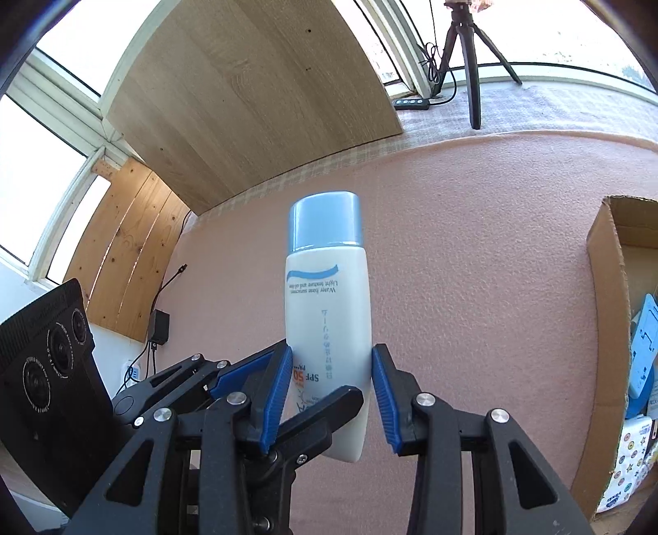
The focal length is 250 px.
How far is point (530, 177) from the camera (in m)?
0.198
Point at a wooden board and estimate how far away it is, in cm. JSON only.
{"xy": [236, 93], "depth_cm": 30.9}
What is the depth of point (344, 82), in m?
0.277
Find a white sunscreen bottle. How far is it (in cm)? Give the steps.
Position in the image: (327, 290)
Endpoints: (286, 328), (371, 325)
Size in pixels = √((371 - 286)² + (328 - 325)²) = 85 px
True size ≈ 4.3 cm
Depth = focal length × true size / size in pixels = 250 × 4.3 / 85 = 12.6 cm
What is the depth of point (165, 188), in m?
0.597
